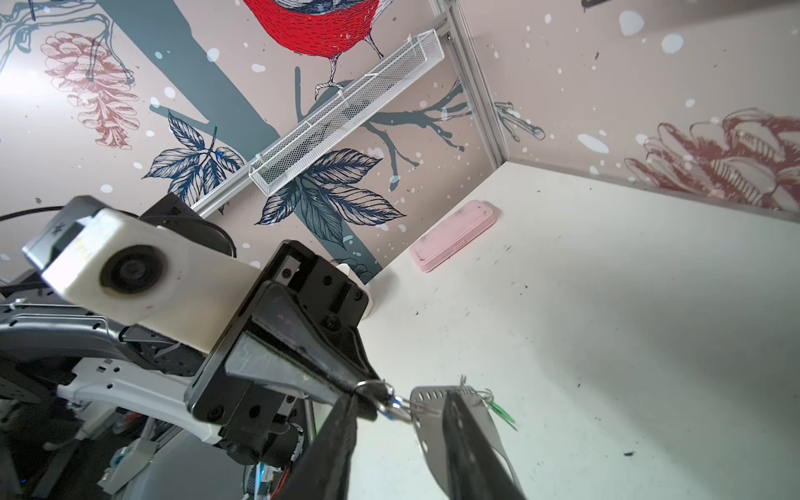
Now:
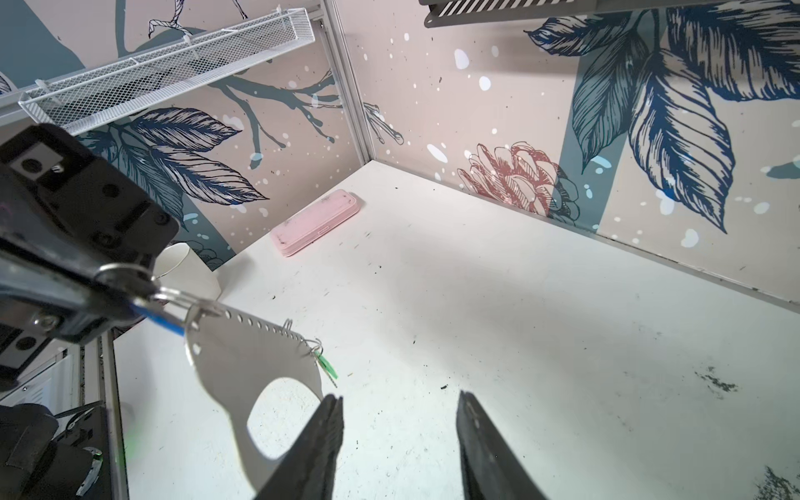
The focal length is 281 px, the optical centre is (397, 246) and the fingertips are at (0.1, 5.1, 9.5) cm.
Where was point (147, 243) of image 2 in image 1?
[350, 316]
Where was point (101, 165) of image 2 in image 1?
[321, 262]
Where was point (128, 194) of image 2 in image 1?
[336, 279]
